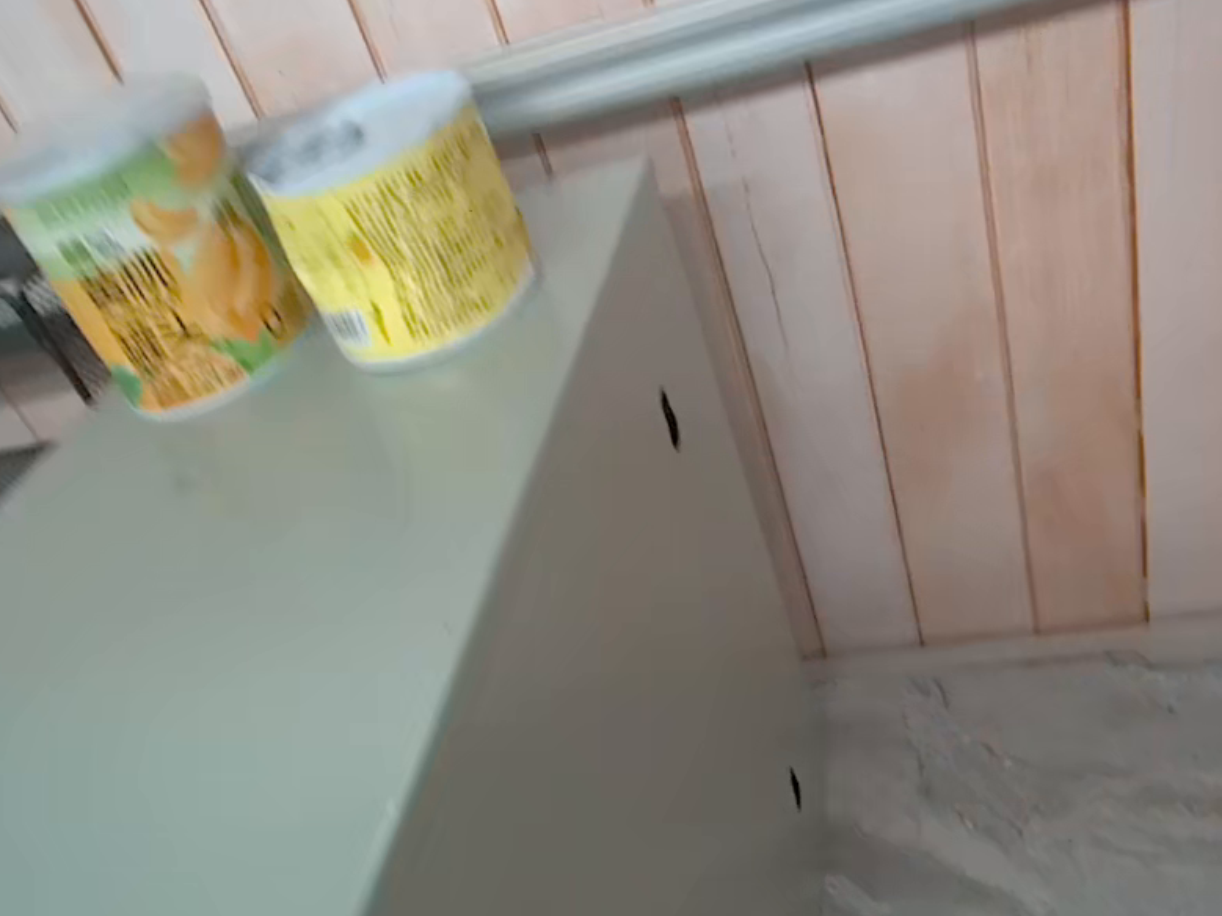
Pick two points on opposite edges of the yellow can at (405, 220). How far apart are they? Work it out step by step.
Real size: about 7.2 cm
Edges: (293, 270), (504, 177)
Apparent size = sqrt((504 - 293)^2 + (270 - 177)^2) = 231 px
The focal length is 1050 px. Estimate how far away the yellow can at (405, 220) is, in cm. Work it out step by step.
Depth = focal length * real size / apparent size = 1050 * 7.2 / 231 = 32.7 cm
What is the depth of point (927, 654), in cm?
65.9
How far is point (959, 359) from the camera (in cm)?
57.7
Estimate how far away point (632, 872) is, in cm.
30.5
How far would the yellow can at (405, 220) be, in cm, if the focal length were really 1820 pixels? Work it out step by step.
Depth = focal length * real size / apparent size = 1820 * 7.2 / 231 = 56.7 cm
